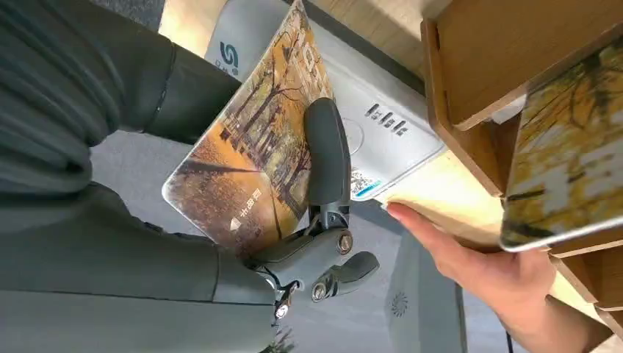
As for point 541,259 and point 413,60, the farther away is point 541,259.
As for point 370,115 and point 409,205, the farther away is point 409,205.
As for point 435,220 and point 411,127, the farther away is point 435,220.
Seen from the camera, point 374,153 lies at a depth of 17 cm.
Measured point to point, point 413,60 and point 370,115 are 4 cm apart.
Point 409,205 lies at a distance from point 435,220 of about 3 cm.
